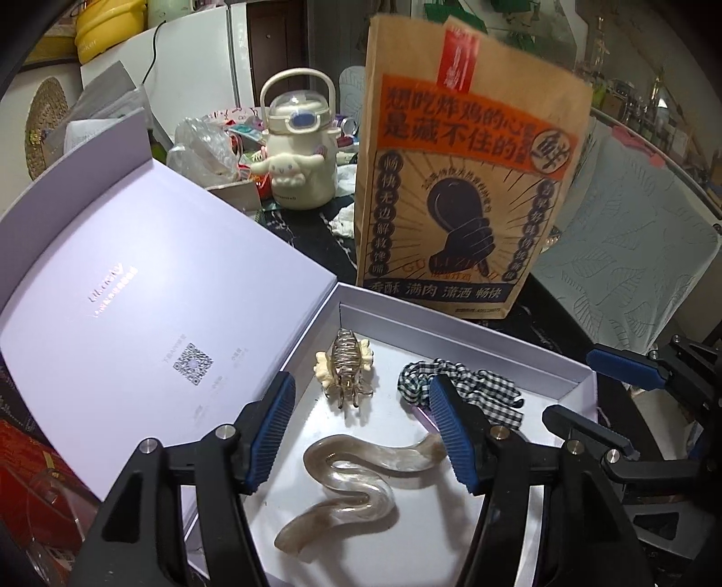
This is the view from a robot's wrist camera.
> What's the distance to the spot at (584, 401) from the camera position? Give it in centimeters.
Approximately 15.4 cm
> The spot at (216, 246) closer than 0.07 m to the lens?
No
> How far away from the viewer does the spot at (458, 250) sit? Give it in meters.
Approximately 0.196 m
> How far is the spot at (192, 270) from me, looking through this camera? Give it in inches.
Approximately 6.3 in
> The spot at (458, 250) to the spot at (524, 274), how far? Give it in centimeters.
Approximately 7.3 cm
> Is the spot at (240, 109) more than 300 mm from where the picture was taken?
Yes
